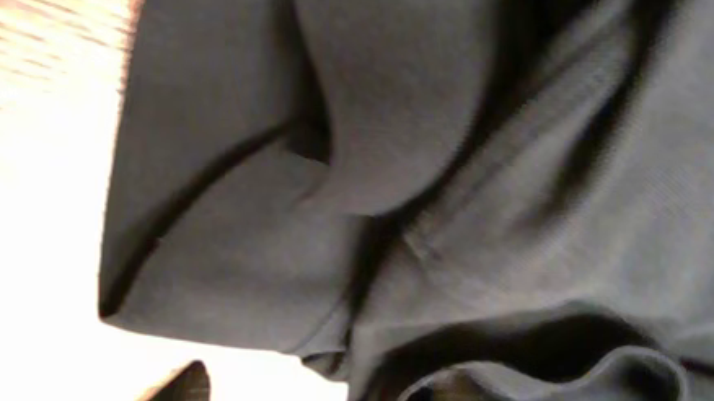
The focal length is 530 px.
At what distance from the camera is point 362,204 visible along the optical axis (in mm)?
142

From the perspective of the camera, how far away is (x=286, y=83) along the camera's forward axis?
0.463ft

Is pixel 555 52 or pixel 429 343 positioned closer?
pixel 555 52

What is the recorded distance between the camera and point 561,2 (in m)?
0.12

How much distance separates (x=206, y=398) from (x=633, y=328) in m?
0.14

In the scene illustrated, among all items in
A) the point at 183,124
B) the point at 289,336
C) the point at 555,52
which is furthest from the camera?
the point at 289,336

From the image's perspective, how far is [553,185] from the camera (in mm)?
130

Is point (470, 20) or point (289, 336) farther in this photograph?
point (289, 336)

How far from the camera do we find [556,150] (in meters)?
0.13

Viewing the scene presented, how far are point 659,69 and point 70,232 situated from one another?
0.541 feet

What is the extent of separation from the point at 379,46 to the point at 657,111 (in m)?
0.07

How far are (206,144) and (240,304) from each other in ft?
0.17

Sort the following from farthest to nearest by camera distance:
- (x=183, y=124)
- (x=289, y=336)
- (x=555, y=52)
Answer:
(x=289, y=336)
(x=183, y=124)
(x=555, y=52)

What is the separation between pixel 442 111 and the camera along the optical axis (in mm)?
129

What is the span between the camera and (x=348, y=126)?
0.431 feet

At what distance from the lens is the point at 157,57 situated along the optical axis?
134mm

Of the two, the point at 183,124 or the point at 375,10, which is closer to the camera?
the point at 375,10

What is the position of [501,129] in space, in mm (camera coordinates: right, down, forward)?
(34, -17, 126)

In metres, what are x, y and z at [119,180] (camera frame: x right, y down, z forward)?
(-0.069, -0.006, 0.151)

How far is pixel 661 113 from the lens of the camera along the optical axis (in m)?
0.13

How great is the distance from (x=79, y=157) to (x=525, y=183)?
120 mm

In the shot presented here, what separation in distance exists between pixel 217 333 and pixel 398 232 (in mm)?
73

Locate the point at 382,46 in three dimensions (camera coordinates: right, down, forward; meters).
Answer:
(0.006, -0.036, 0.124)
